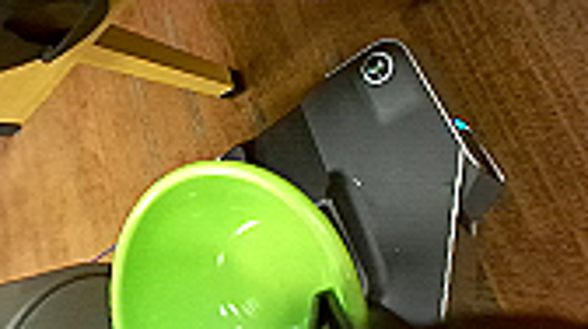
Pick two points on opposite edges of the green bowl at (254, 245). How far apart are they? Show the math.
Actual size ≈ 10.6 cm
Endpoints: (117, 245), (344, 245)
Apparent size = 344 - 117 = 227 px
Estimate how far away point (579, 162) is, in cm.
61.6
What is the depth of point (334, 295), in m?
0.132
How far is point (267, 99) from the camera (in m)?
1.036
